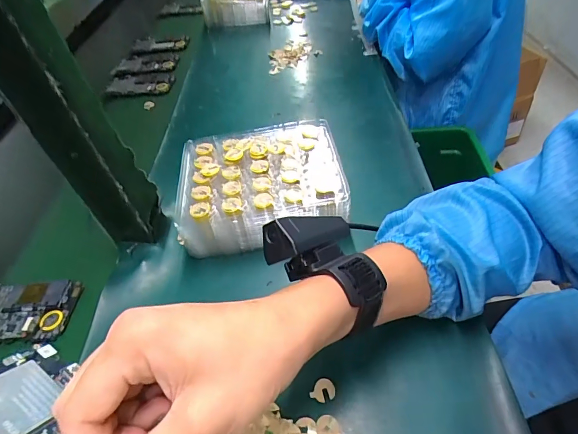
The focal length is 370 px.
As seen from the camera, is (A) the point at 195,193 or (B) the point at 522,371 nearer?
(A) the point at 195,193

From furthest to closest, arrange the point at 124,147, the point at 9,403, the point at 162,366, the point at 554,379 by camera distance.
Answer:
1. the point at 554,379
2. the point at 124,147
3. the point at 9,403
4. the point at 162,366

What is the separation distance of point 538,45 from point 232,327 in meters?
1.264

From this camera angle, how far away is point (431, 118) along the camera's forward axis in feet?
2.463

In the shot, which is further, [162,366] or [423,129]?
[423,129]

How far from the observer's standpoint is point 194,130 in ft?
1.828

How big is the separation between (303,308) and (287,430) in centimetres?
12.0

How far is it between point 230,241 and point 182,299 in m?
0.072

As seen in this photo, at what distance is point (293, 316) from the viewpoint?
219 mm

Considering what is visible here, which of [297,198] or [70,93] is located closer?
[70,93]

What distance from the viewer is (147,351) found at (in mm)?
189

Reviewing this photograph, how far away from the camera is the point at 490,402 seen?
0.269 m

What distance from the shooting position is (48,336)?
36.9 cm

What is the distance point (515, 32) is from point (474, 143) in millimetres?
216

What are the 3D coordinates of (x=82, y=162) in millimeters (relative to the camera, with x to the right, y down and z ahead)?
(-170, -45, 325)

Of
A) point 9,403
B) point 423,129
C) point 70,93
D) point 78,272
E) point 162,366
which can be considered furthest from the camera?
point 423,129

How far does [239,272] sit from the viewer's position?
38.4cm

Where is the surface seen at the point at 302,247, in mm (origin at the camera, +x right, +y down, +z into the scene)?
(10, 21, 256)

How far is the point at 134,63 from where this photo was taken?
0.734 metres

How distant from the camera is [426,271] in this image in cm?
27.3

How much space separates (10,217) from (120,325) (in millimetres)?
589

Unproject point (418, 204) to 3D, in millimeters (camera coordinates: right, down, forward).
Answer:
(122, -12, 341)

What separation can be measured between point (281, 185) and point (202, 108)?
0.278 m
